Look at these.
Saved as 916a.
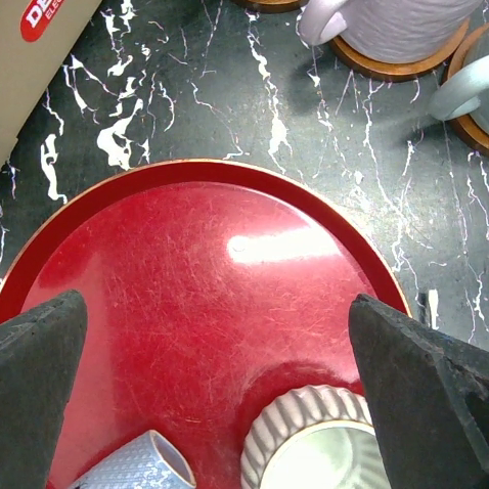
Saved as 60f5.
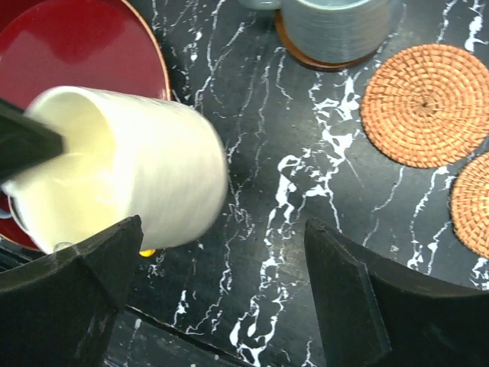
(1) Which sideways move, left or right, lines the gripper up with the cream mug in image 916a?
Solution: Right
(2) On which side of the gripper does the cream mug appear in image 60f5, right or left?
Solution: Left
